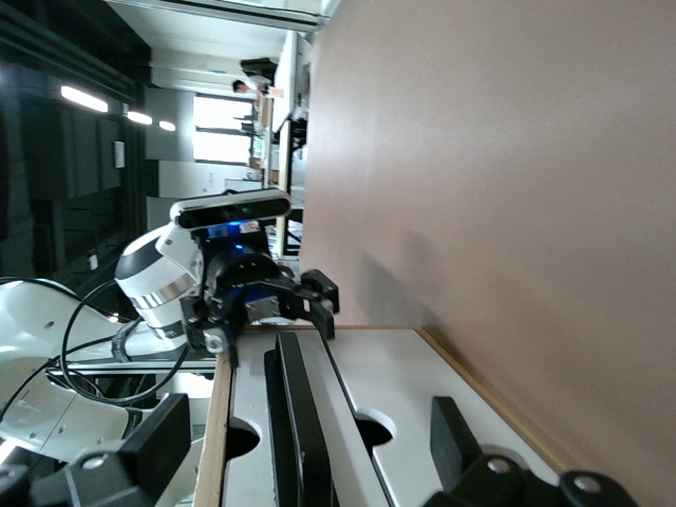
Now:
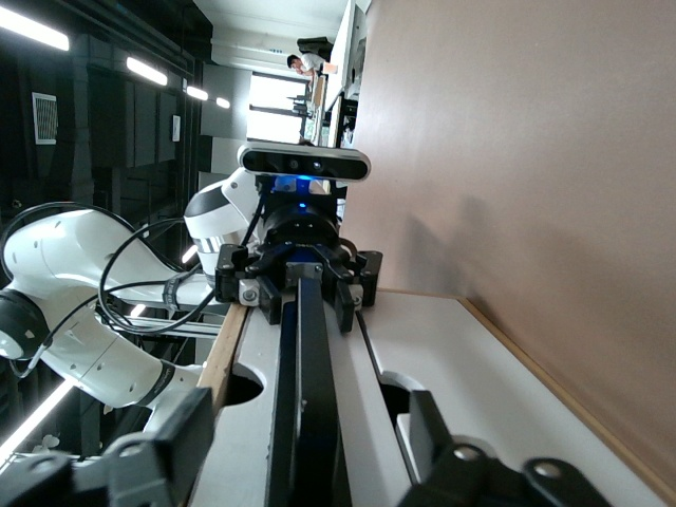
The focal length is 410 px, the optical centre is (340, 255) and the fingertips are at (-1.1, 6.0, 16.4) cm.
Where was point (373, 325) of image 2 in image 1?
[341, 363]
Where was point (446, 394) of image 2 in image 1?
[411, 423]
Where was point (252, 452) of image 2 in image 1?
[261, 496]
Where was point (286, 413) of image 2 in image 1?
[285, 458]
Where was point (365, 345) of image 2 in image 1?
[339, 385]
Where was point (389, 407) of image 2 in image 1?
[364, 440]
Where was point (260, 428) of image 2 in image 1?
[263, 474]
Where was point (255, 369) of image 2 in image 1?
[249, 420]
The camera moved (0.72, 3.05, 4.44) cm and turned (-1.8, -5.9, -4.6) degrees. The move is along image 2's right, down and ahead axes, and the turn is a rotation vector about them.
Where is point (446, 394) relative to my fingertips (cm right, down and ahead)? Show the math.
Same point in image 1: (411, 423)
Lens distortion: small
With the camera's turn undone = (411, 423) rotated by (1.8, 5.9, 4.6) degrees = (441, 418)
Parallax in y = 418 - 394 = 24 px
Pixels from centre = 418 - 255 = 163 px
Depth = (focal length × move down - pixels from centre × move ahead) / parallax = (410 × 3.05 - 163 × 4.44) / 24 = (1250.5 - 723.72) / 24 = 526.78 / 24 = 21.9 cm
Right of the camera = (x - centre x) × depth / focal length = (446 - 340) × 21.9 / 410 = 5.7 cm
Down from the camera = (y - centre y) × depth / focal length = (394 - 255) × 21.9 / 410 = 7.4 cm
From the fingertips = (right, down, depth) - fingertips = (5.7, 7.4, 21.9) - (-1.1, 6.0, 16.4) = (6.8, 1.4, 5.5) cm
Between the fingers? no
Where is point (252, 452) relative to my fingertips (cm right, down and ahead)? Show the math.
Same point in image 1: (261, 496)
Lens distortion: small
With the camera's turn undone = (261, 496) rotated by (1.8, 5.9, 4.6) degrees = (287, 470)
Parallax in x = 287 - 252 = 35 px
Pixels from centre = 287 - 340 = -53 px
Depth = (focal length × move right - pixels from centre × move ahead) / parallax = (410 × 0.72 - (-53) × 4.44) / 35 = (295.2 - (-235.32)) / 35 = 530.52 / 35 = 15.2 cm
Right of the camera = (x - centre x) × depth / focal length = (252 - 340) × 15.2 / 410 = -3.3 cm
Down from the camera = (y - centre y) × depth / focal length = (452 - 255) × 15.2 / 410 = 7.3 cm
From the fingertips = (right, down, depth) - fingertips = (-3.3, 7.3, 15.2) - (-1.1, 6.0, 16.4) = (-2.2, 1.3, -1.2) cm
Between the fingers? maybe
